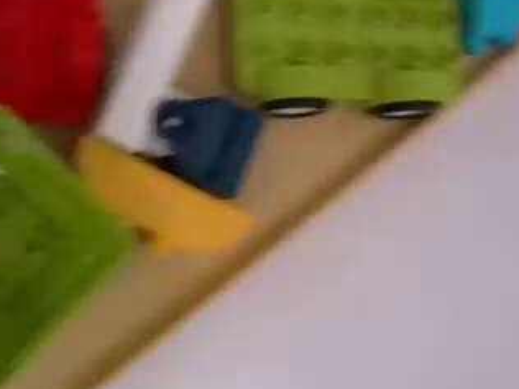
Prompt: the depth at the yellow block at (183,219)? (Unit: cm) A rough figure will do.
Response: 21 cm.

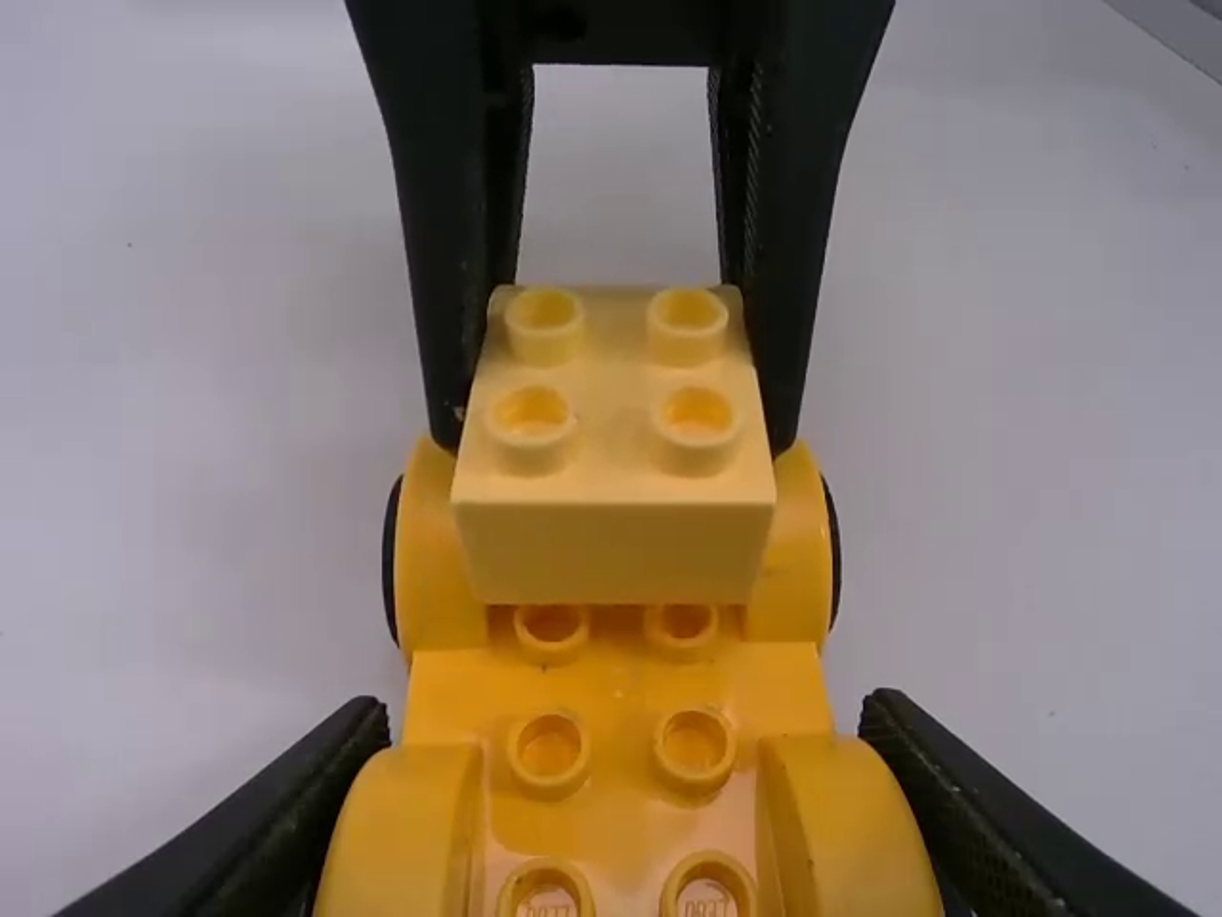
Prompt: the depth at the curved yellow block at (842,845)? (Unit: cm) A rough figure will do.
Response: 7 cm.

